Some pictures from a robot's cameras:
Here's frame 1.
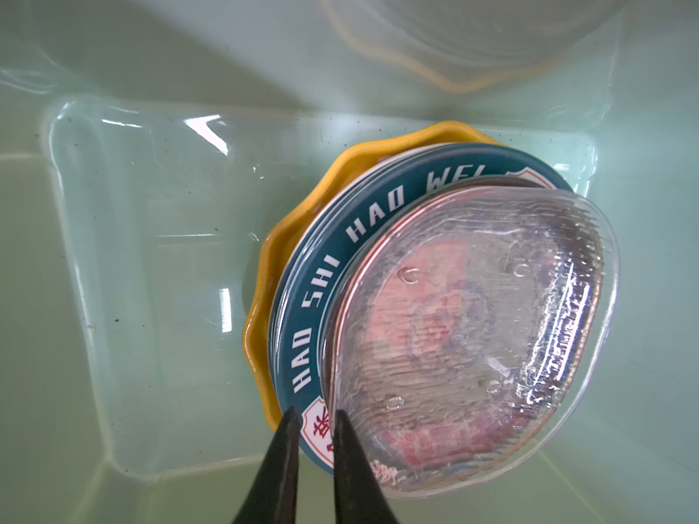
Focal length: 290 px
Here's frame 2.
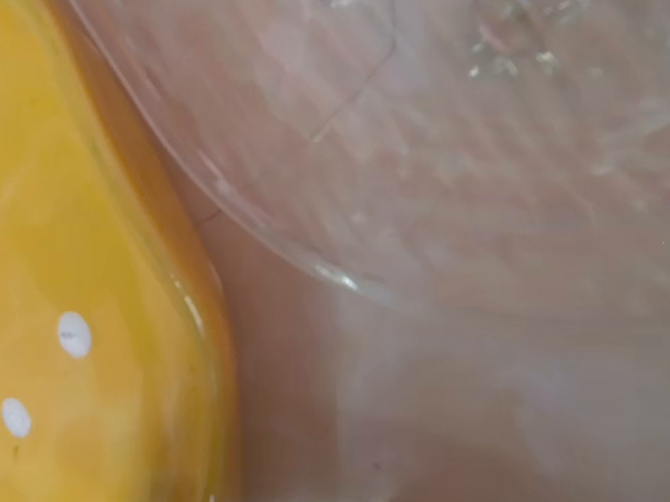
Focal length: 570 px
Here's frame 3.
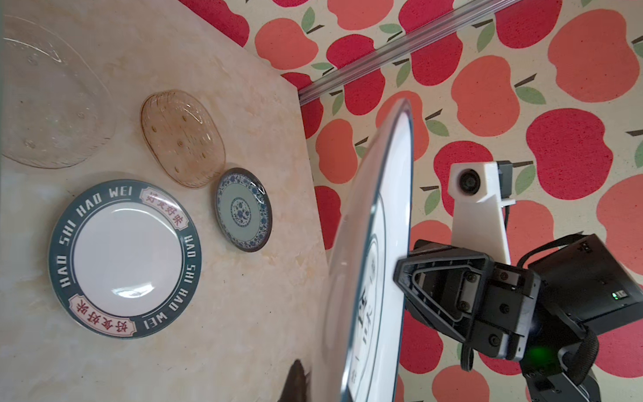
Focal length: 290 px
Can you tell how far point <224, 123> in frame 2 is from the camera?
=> Around 0.092 m.
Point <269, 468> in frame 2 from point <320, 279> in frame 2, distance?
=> Best guess: 0.035 m.
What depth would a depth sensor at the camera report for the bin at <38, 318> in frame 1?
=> Close to 0.109 m.
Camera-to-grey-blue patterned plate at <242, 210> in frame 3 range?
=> I'd estimate 0.560 m.
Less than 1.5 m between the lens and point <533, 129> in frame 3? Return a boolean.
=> True
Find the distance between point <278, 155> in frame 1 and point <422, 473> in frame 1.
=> Best guess: 0.176 m.
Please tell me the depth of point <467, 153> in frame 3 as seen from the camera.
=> Maybe 0.744 m.
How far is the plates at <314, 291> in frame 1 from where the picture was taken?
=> Somewhere near 0.128 m.
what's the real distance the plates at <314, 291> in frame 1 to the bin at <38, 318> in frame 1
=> Around 0.117 m.
